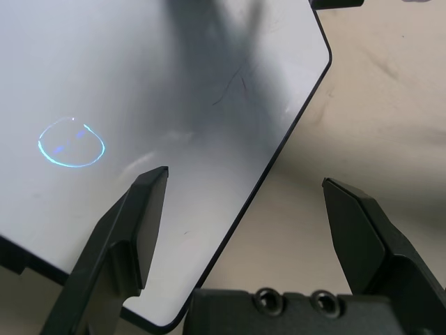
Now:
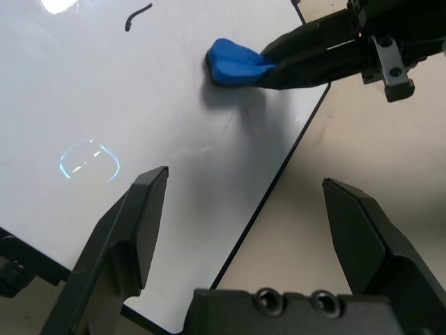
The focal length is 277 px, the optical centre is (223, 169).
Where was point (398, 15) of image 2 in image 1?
out of view
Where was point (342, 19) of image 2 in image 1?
out of view
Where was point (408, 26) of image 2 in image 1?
out of view
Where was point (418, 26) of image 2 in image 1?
out of view
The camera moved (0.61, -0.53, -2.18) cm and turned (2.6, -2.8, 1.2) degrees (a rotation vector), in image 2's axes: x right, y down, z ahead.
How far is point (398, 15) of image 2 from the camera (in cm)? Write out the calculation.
In image 1: out of view, so can't triangulate
Depth by eye ≈ 14.7 cm
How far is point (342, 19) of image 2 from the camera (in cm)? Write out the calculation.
In image 1: out of view, so can't triangulate
Depth by eye ≈ 17.4 cm
